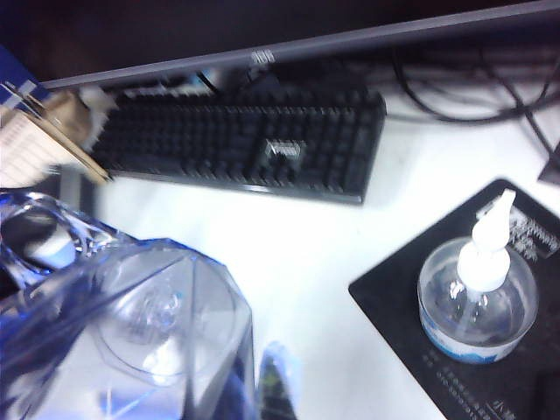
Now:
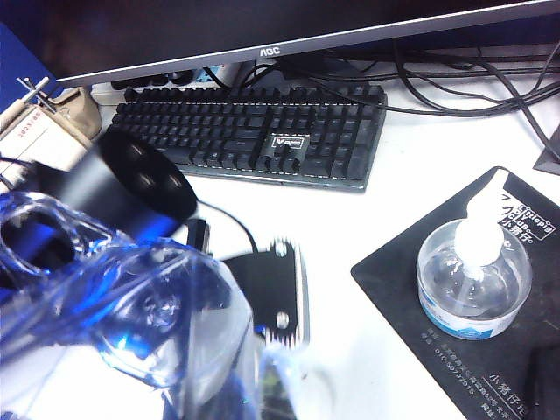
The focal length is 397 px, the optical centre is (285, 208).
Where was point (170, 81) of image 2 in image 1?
[162, 86]
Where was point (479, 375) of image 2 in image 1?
[482, 402]
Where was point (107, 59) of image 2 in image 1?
[94, 65]
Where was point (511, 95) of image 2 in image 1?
[515, 103]
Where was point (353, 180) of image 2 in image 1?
[351, 192]
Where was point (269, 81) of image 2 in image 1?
[264, 87]
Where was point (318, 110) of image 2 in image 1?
[314, 118]
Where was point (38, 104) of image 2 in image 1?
[24, 111]
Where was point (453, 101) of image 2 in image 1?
[455, 109]
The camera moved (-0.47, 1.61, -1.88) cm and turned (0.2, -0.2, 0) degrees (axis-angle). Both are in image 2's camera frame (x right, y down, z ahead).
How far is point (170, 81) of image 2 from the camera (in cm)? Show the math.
In image 1: (162, 86)
Lens distortion: small
Corrected for the turn = (162, 86) rotated by (-0.2, 0.2, 0) degrees = (164, 88)
Parallax in y = 88 - 81 = 7 px, too small to triangulate
Depth by eye ≈ 65.5 cm
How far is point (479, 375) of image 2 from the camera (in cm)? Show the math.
In image 1: (482, 402)
Lens distortion: small
Corrected for the turn = (482, 402) rotated by (-0.2, 0.2, 0) degrees = (484, 404)
Parallax in y = 404 - 375 = 29 px
Pixels from centre = 404 - 208 = 196 px
Depth = (focal length × move down - pixels from centre × move ahead) / parallax = (397 × 1.61 - 196 × (-1.88)) / 29 = (639.17 - (-368.48)) / 29 = 1007.65 / 29 = 34.7 cm
